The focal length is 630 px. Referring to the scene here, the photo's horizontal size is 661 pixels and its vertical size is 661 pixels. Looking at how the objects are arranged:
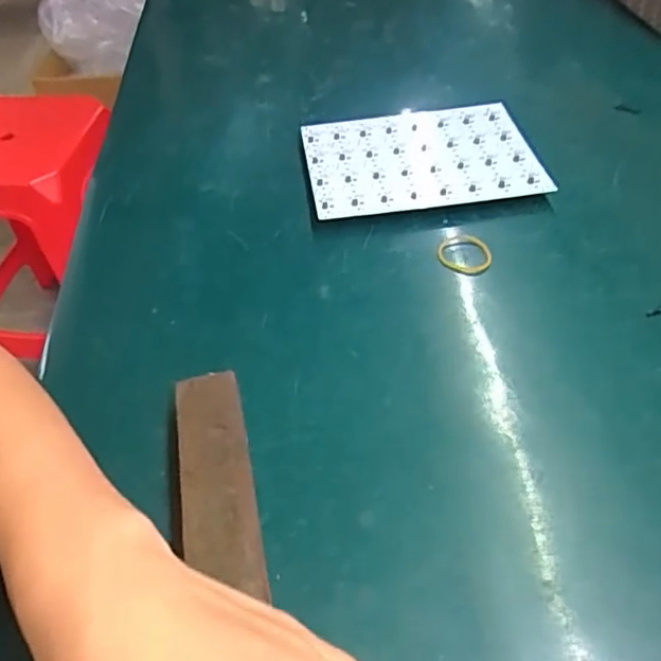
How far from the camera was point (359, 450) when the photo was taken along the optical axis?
316 mm

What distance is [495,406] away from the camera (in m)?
0.328

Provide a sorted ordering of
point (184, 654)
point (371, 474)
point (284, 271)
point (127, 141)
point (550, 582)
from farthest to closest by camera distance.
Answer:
point (127, 141) > point (284, 271) > point (371, 474) > point (550, 582) > point (184, 654)

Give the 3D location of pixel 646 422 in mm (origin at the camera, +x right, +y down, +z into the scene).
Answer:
(162, 47, 321)

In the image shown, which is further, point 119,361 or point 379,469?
point 119,361

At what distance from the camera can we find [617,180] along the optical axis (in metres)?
0.456

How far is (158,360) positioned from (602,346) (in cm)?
25.4

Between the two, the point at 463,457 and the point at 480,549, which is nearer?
the point at 480,549

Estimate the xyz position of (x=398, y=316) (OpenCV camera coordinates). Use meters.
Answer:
(0.041, -0.009, 0.374)

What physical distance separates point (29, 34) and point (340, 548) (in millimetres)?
2535

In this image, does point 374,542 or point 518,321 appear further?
point 518,321

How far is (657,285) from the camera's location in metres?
0.384

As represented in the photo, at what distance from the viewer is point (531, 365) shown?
1.129 ft

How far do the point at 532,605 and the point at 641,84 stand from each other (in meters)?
0.497

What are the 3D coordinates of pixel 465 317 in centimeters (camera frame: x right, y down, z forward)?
(8.0, -0.8, 37.2)

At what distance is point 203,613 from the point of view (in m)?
0.194

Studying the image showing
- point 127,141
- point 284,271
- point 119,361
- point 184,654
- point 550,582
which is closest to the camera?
point 184,654

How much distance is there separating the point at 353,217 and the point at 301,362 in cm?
12.5

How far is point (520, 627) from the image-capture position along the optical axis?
0.257 m

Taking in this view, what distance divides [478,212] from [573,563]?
0.802 ft

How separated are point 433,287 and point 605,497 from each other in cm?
15.4

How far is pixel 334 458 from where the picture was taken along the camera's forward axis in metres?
0.314

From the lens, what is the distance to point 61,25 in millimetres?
1302
